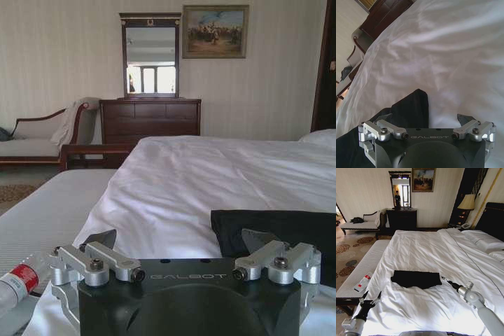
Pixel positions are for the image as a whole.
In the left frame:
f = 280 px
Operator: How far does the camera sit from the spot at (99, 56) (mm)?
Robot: I'd estimate 3467 millimeters.
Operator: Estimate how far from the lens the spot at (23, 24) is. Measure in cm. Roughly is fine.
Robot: Approximately 337 centimeters.
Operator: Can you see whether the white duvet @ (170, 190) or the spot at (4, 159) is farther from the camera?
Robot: My answer is the spot at (4, 159).
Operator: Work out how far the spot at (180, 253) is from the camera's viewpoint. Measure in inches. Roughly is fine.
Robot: The camera is 17 inches from the spot at (180, 253).
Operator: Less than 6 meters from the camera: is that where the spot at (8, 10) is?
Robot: Yes
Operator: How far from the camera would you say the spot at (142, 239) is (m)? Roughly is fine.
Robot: Around 0.48 meters.
